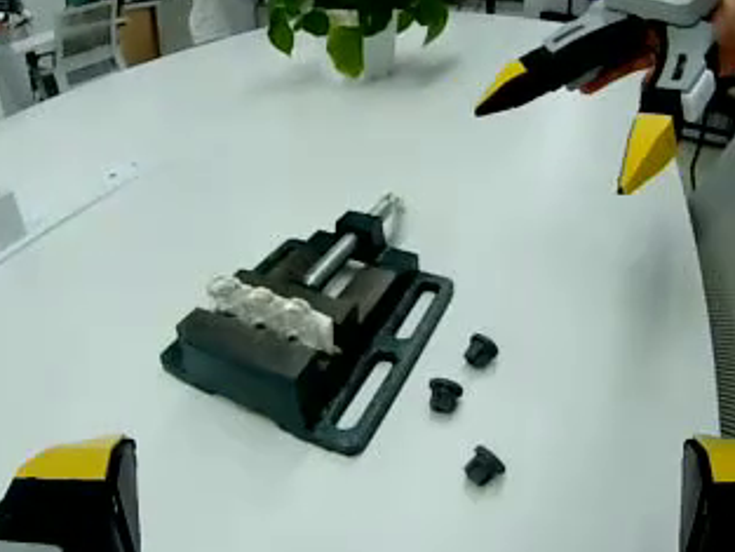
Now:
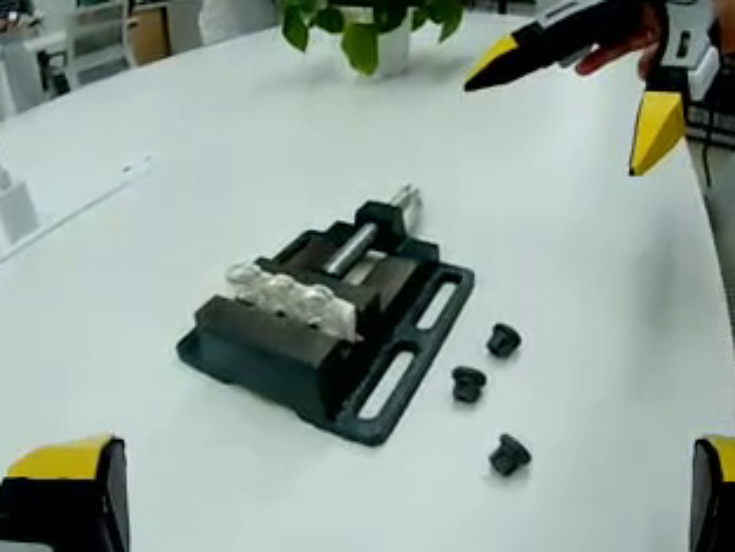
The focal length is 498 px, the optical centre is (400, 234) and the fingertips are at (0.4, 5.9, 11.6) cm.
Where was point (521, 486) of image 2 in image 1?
[496, 496]
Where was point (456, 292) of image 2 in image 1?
[435, 301]
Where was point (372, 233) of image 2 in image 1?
[352, 243]
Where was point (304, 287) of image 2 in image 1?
[282, 300]
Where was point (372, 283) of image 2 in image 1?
[350, 294]
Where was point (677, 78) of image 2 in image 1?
[671, 101]
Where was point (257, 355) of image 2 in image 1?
[237, 368]
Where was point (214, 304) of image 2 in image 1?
[196, 316]
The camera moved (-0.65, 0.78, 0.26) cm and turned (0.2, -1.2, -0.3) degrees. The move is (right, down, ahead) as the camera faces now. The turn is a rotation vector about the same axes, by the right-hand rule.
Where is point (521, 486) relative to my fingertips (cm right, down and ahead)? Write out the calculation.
Match in image 1: (496, 496)
Lens distortion: too large to triangulate
Depth by eye ≈ 20.5 cm
Right of the camera ≈ 5.6 cm
Down from the camera ≈ 11.7 cm
Offset = (right, down, depth) − fingertips = (5.6, 11.7, 20.5) − (0.4, 5.9, 11.6) = (5.2, 5.8, 8.9) cm
Between the fingers? no
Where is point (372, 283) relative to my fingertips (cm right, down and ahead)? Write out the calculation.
Match in image 1: (350, 294)
Lens distortion: too large to triangulate
Depth by eye ≈ 30.2 cm
Right of the camera = (x − centre x) × depth / focal length = (372 − 400) × 30.2 / 498 = -1.7 cm
Down from the camera = (y − centre y) × depth / focal length = (283 − 234) × 30.2 / 498 = 3.0 cm
Offset = (right, down, depth) − fingertips = (-1.7, 3.0, 30.2) − (0.4, 5.9, 11.6) = (-2.1, -2.9, 18.6) cm
Between the fingers? no
